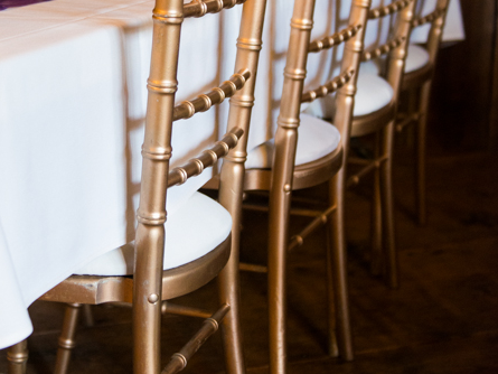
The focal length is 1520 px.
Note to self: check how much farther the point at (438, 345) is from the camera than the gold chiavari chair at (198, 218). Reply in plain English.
2.1 feet, approximately.
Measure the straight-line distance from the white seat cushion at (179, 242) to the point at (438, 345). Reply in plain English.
They're about 2.9 feet apart.
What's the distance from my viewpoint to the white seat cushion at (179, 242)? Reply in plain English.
It's about 6.4 feet away.
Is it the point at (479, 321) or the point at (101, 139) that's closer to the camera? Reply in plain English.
The nearer one is the point at (101, 139).
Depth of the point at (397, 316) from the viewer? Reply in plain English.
Maybe 9.1 feet.
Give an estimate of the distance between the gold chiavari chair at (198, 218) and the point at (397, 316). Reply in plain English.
The distance is about 2.9 feet.
